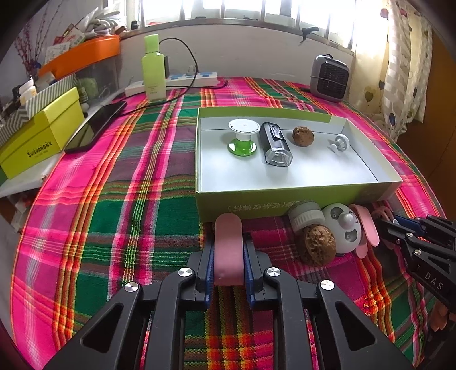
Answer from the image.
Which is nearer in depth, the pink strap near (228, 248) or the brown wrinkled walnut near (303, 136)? The pink strap.
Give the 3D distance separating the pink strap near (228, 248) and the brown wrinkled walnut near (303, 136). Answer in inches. Roughly 6.8in.
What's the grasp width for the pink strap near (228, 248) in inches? Roughly 0.7in.
